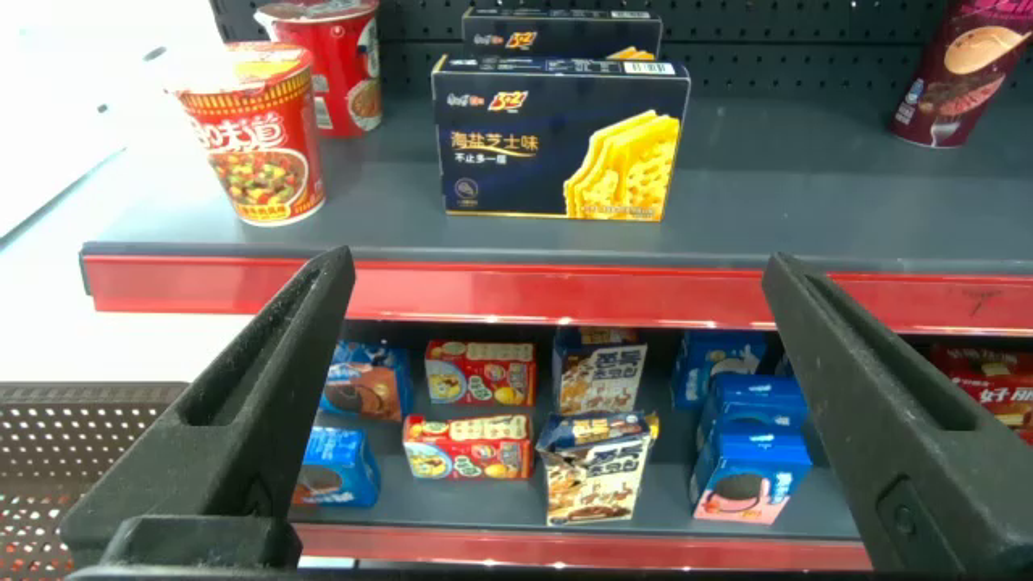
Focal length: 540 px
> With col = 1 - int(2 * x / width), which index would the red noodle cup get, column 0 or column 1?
Column 1.
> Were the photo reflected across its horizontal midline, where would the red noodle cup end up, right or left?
Left.
